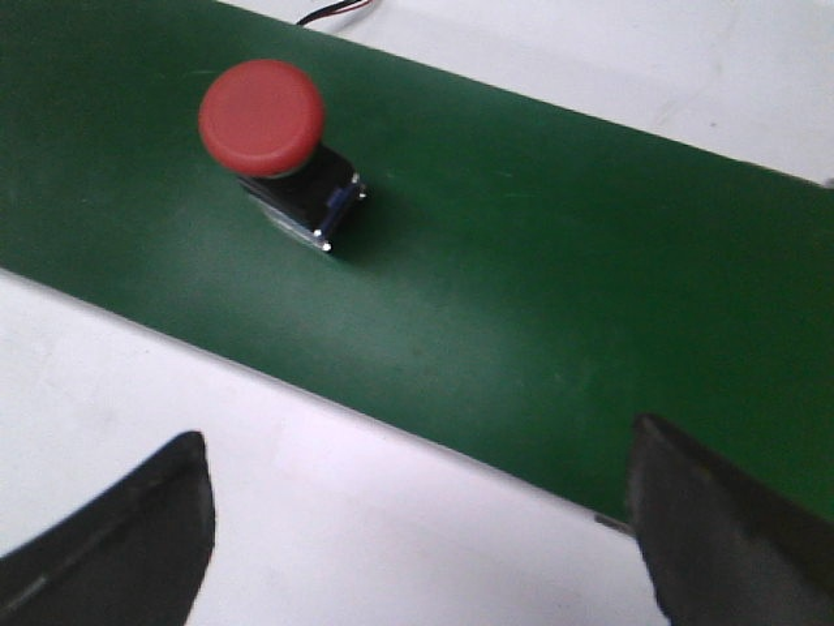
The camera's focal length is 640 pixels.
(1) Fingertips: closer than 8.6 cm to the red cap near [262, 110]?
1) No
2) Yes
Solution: 1
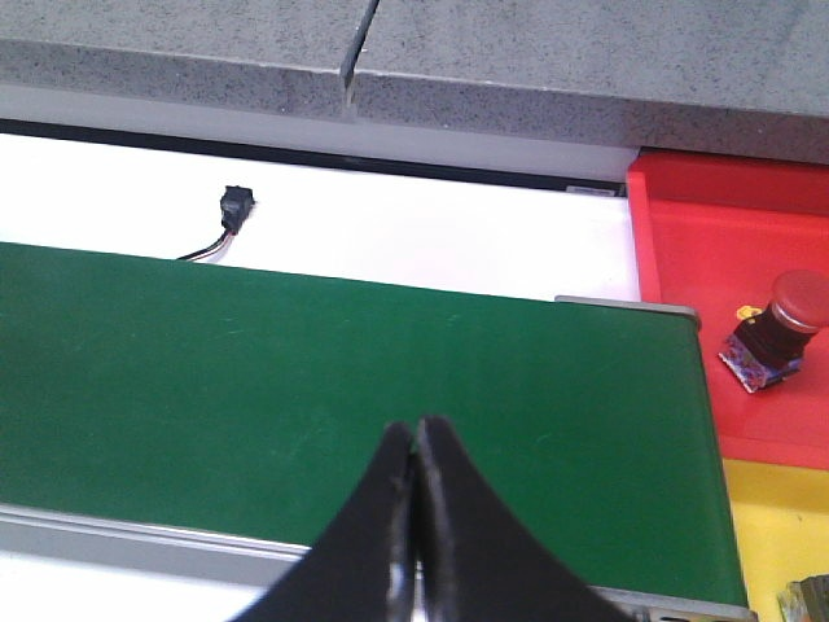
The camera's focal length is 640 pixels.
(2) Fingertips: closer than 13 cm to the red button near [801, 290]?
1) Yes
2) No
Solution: 2
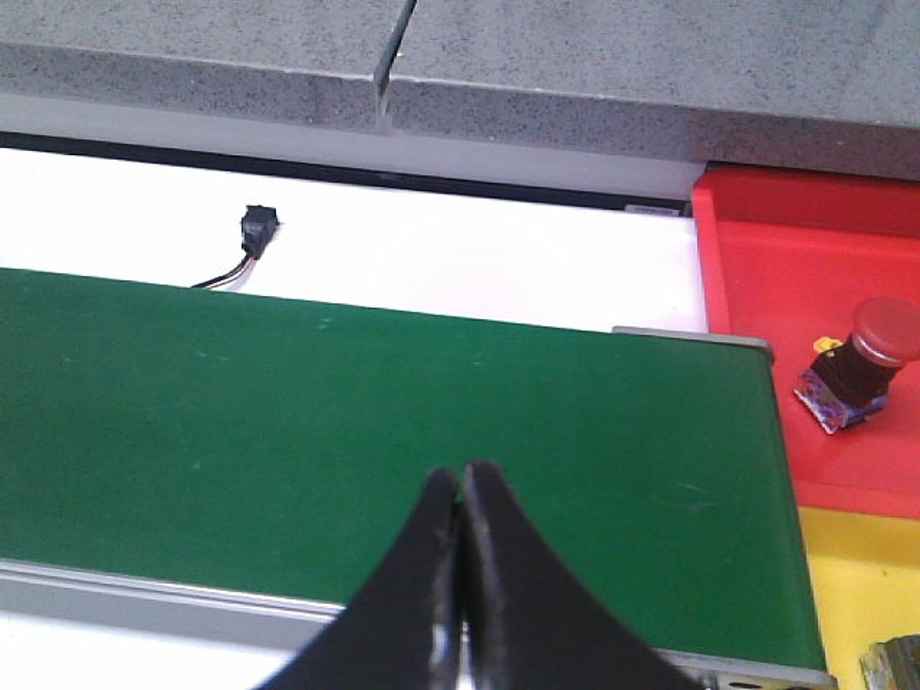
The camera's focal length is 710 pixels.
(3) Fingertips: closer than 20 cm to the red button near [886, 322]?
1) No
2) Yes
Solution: 1
